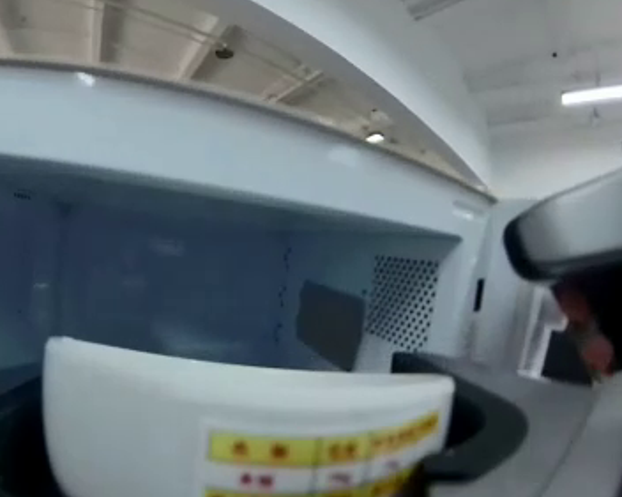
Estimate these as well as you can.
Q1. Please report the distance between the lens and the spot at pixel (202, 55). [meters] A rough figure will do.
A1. roughly 2.96m

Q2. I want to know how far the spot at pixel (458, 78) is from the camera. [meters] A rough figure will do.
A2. roughly 3.08m

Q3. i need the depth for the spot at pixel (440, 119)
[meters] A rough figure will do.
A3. roughly 2.56m

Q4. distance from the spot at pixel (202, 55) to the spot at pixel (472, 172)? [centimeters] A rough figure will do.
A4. roughly 404cm

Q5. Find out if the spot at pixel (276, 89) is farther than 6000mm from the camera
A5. no

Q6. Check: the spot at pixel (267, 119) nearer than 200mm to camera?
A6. yes

